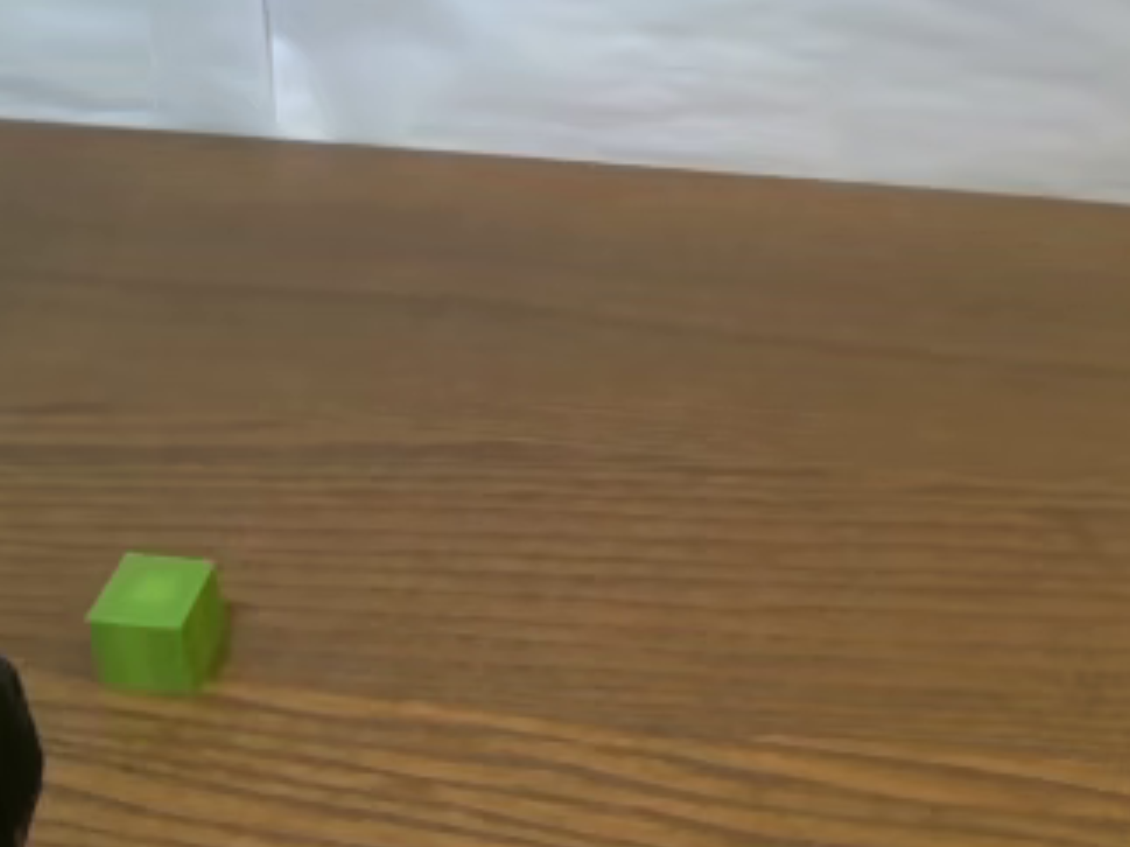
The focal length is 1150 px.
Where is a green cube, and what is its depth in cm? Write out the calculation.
Position in the image: (155, 617)
Opposite edges: (89, 623), (225, 623)
Size in pixels = 225 - 89 = 136 px
Physical size: about 3.5 cm
Depth = focal length * physical size / size in pixels = 1150 * 3.5 / 136 = 29.6 cm
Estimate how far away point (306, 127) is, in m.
0.648
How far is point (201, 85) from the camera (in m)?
0.640
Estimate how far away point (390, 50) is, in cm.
61.8
